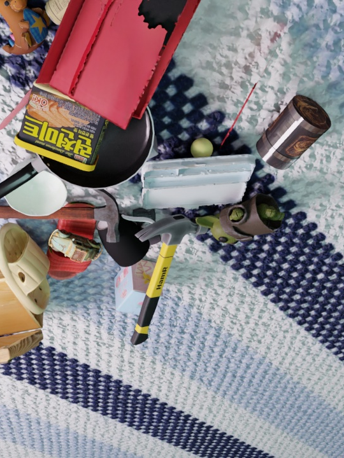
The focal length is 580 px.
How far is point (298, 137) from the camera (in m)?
0.985
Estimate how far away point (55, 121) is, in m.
0.867
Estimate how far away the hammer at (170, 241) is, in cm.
124.1
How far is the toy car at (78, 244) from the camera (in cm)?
118.8
